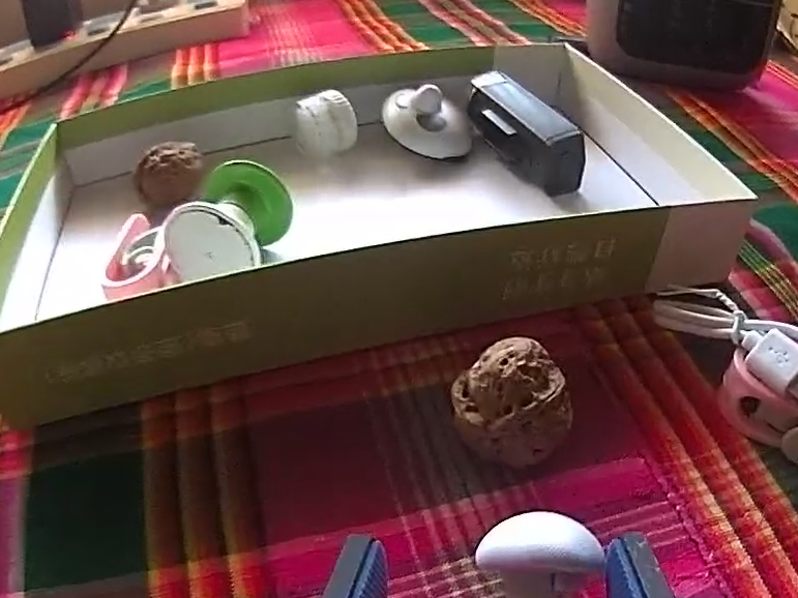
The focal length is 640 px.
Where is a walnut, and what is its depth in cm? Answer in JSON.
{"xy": [513, 415], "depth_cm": 13.9}
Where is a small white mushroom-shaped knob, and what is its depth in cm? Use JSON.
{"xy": [542, 555], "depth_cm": 11.8}
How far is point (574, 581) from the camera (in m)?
0.12
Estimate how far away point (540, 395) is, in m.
0.14
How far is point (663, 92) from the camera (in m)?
0.34
